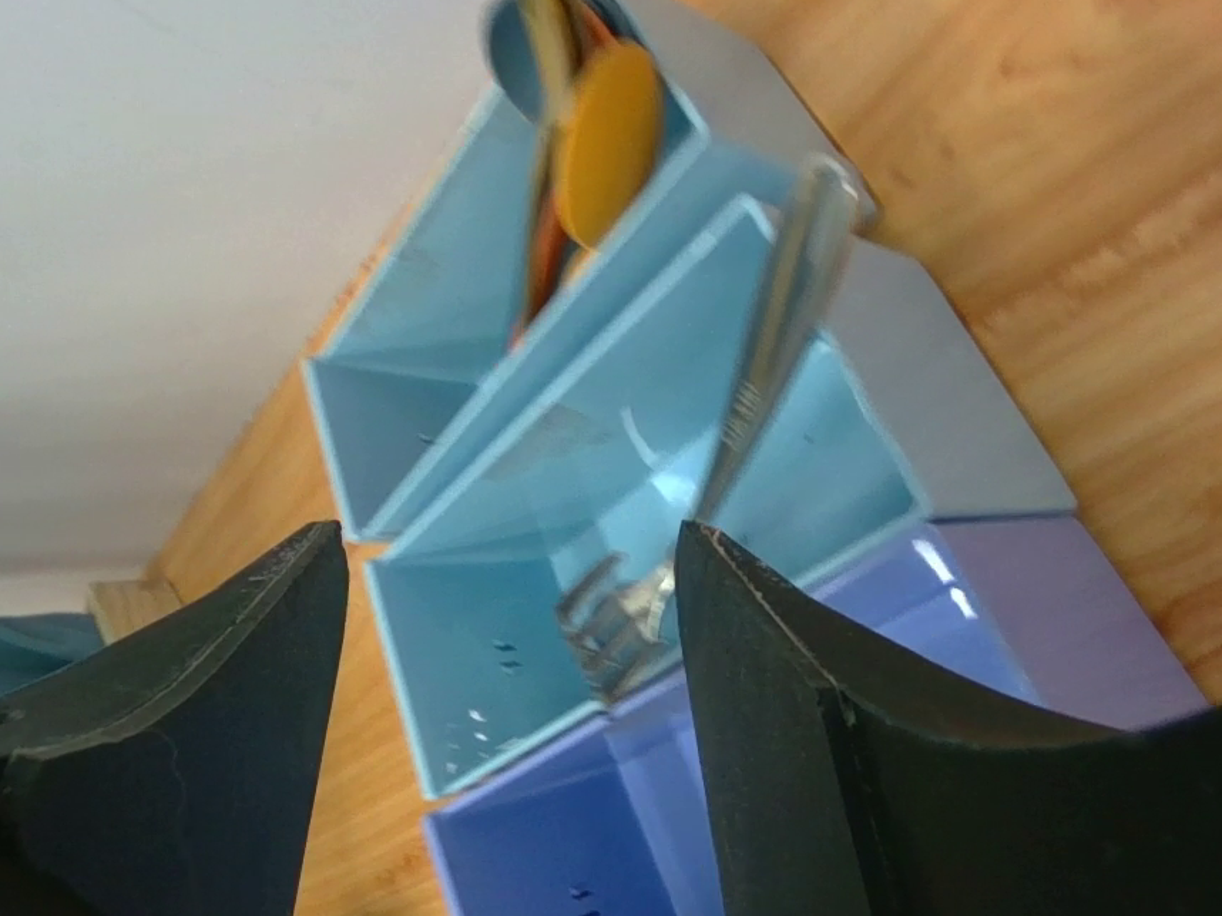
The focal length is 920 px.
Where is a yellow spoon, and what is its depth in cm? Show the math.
Position in the image: (607, 148)
Endpoints: (581, 243), (635, 43)
Span in the image = √((635 − 581)² + (243 − 43)²) = 207 px
True span ≈ 4.3 cm
Depth = focal length × true span / span in the image = 920 × 4.3 / 207 = 19.1 cm
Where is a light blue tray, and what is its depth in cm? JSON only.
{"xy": [416, 381], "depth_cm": 34.6}
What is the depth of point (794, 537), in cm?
25.3
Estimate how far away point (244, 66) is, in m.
0.33
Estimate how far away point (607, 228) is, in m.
0.21
